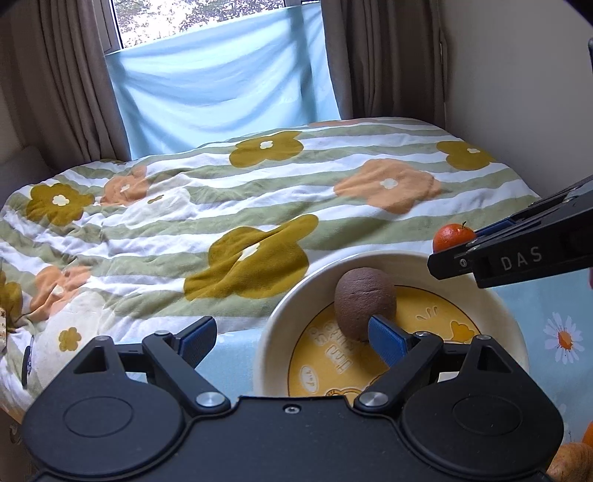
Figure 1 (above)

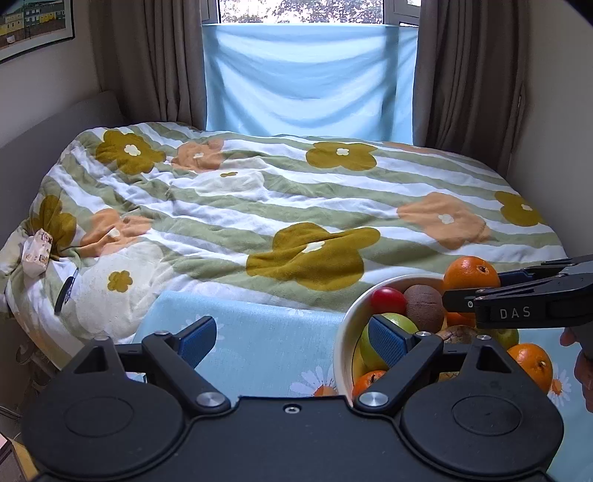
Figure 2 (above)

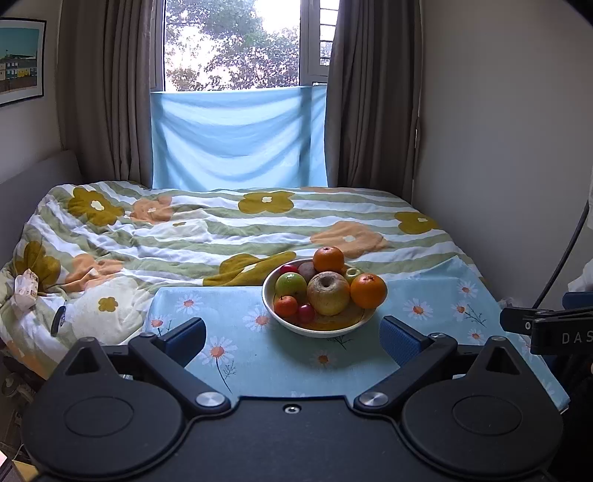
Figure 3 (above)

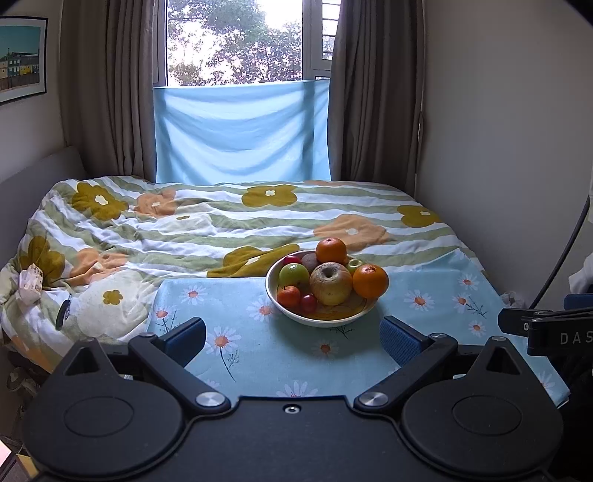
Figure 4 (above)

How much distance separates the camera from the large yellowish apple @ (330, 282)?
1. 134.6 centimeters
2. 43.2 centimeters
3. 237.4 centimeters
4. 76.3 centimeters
2. 43.2 centimeters
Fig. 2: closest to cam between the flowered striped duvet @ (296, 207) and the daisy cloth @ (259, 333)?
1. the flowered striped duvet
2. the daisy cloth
2. the daisy cloth
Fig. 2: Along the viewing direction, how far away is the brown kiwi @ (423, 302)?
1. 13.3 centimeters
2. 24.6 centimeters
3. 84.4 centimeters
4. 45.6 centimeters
2. 24.6 centimeters
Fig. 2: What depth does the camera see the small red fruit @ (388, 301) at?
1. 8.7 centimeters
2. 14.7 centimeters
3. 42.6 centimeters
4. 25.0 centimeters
4. 25.0 centimeters
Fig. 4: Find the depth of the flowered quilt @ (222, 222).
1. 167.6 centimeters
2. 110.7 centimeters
2. 110.7 centimeters
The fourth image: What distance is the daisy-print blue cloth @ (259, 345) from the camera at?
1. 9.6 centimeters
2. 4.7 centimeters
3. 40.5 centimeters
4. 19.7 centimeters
3. 40.5 centimeters
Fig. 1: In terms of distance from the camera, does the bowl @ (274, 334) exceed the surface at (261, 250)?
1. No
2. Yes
1. No
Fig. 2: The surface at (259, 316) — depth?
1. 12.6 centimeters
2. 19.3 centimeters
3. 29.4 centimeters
3. 29.4 centimeters
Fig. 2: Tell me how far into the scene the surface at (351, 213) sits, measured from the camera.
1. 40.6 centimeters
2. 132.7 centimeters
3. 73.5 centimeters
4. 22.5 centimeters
3. 73.5 centimeters
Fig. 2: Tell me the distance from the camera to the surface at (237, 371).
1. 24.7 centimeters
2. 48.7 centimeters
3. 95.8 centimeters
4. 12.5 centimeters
1. 24.7 centimeters
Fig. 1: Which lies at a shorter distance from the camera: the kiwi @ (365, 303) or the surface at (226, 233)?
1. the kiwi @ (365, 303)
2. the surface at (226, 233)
1. the kiwi @ (365, 303)
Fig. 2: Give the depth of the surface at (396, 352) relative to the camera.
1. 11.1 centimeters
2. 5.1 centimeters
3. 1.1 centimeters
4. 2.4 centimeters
1. 11.1 centimeters
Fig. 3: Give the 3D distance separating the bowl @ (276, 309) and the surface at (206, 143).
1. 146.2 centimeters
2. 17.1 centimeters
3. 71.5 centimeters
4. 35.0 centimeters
1. 146.2 centimeters
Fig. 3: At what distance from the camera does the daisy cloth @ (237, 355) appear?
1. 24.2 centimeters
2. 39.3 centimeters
2. 39.3 centimeters
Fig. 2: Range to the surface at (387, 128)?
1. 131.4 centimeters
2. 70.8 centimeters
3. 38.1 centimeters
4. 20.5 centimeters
1. 131.4 centimeters
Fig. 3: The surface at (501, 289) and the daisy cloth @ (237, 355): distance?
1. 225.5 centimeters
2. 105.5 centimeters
2. 105.5 centimeters
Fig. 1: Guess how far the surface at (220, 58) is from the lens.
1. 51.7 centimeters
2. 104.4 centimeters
2. 104.4 centimeters
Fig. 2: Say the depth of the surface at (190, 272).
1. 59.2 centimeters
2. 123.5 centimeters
1. 59.2 centimeters
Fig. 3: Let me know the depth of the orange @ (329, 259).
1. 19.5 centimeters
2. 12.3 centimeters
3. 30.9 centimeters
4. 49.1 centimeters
4. 49.1 centimeters
